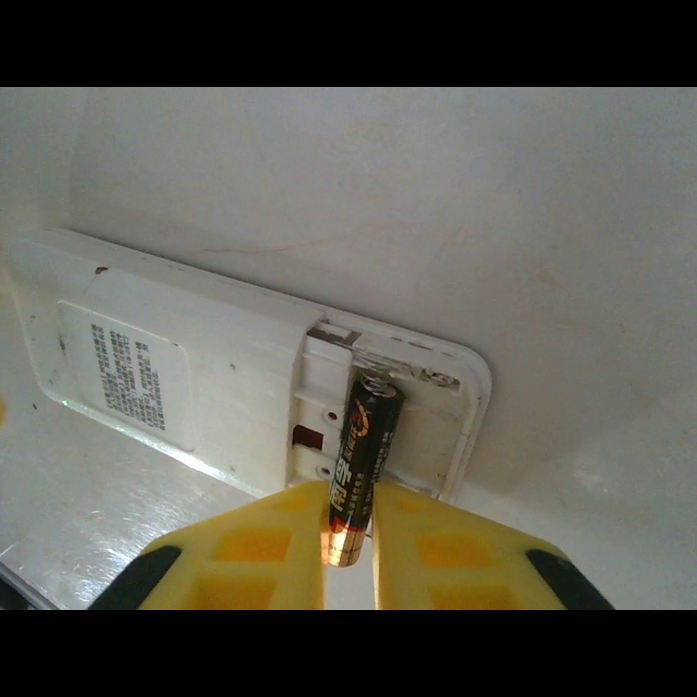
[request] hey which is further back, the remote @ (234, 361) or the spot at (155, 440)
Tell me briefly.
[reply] Probably the spot at (155, 440).
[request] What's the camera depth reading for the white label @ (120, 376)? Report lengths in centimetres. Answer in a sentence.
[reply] I'd say 10.6 cm.
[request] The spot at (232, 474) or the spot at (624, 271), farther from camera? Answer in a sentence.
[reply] That's the spot at (232, 474).
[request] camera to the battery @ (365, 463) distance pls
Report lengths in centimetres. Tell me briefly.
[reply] Around 8.5 cm.
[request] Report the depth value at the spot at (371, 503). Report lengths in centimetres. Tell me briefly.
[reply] Roughly 9.3 cm.
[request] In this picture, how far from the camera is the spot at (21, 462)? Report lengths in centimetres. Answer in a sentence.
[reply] The camera is 19.5 cm from the spot at (21, 462).
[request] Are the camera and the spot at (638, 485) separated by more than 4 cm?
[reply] yes
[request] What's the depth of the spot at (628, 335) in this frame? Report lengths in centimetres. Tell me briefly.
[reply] 7.2 cm or so.
